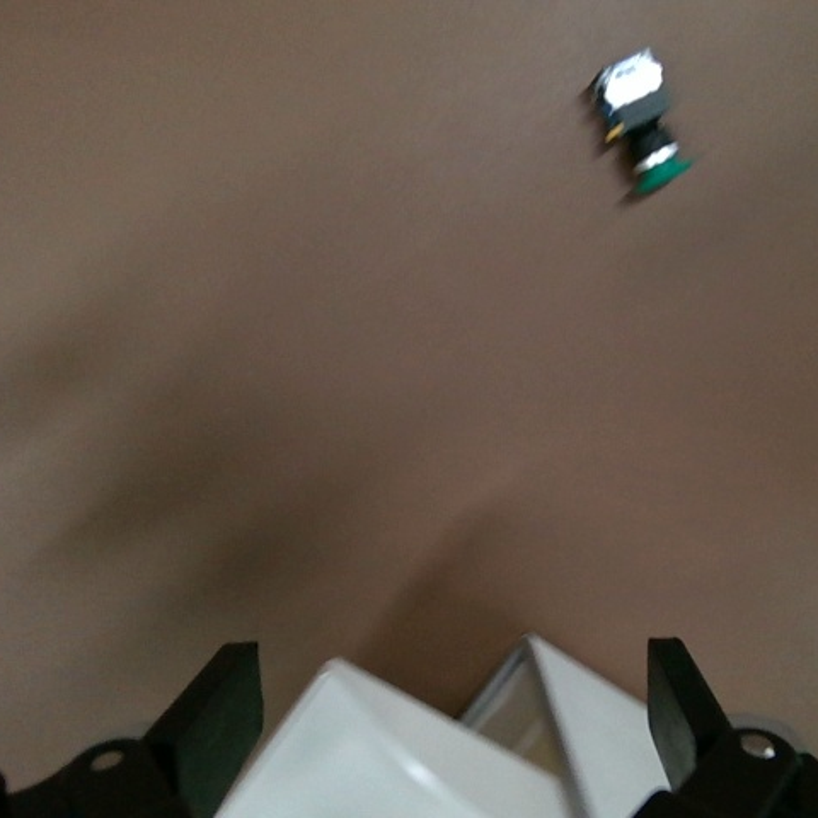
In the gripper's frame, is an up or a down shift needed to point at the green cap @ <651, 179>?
Go up.
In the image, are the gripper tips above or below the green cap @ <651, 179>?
In the image, the gripper tips are below the green cap @ <651, 179>.
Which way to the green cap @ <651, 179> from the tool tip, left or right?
Hmm, right.
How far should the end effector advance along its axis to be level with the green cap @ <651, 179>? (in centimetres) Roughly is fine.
Looks like 28 cm.
